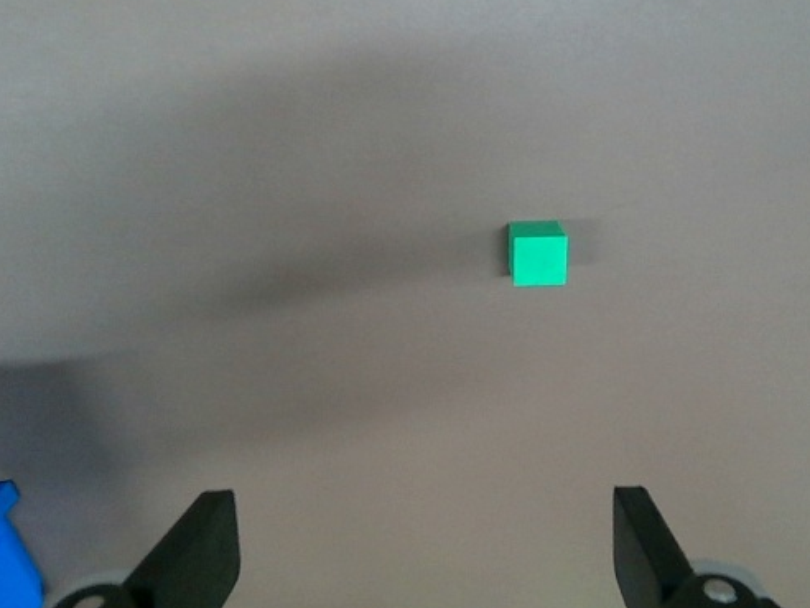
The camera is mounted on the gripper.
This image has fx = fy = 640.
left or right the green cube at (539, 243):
right
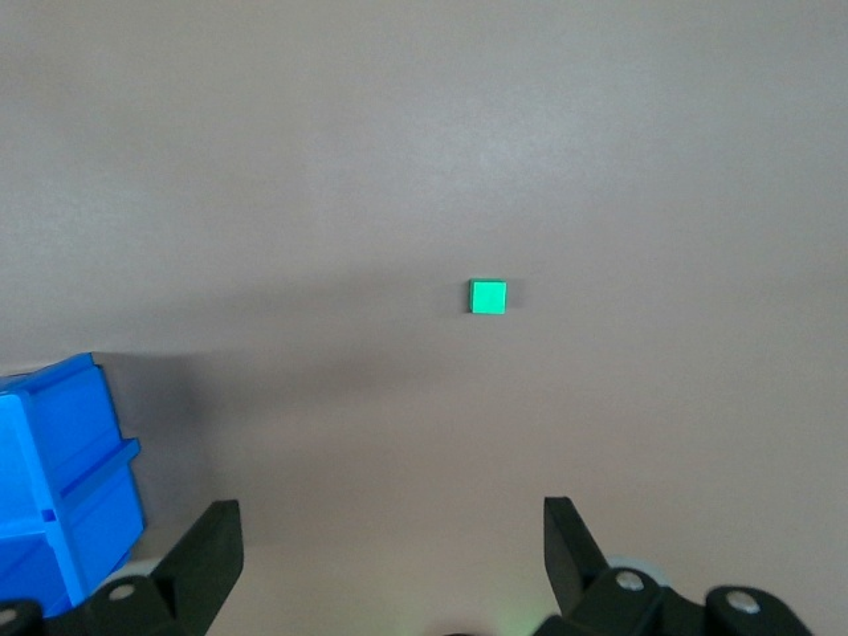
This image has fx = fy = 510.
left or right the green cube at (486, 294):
right
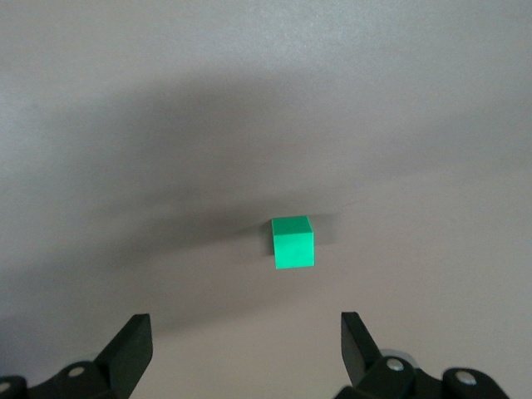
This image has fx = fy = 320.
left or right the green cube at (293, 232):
right
